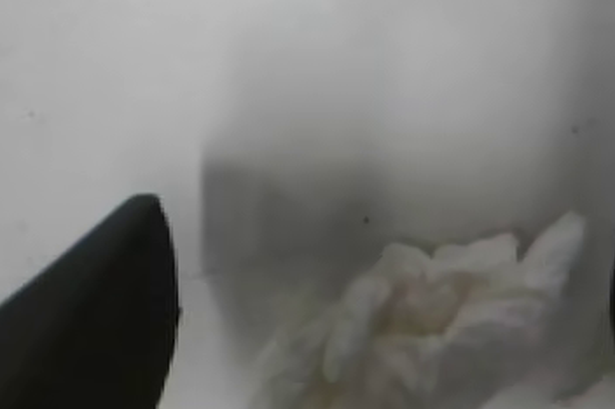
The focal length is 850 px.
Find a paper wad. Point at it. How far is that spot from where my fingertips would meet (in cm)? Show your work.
Where the fingertips would meet: pixel (397, 263), depth ≈ 12.1 cm
Paper wad: pixel (411, 352), depth ≈ 12.7 cm
Forward = object depth - fingertip depth = 12.7 - 12.1 = 0.6 cm
Right of the fingertips ≈ 0.2 cm
Down from the fingertips ≈ 1.4 cm
Straight-line distance = √(forward² + right² + down²) = √(0.6² + 0.2² + 1.4²) = 1.5 cm
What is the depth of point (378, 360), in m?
0.128
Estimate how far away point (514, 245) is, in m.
0.127
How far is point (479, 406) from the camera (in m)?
0.133
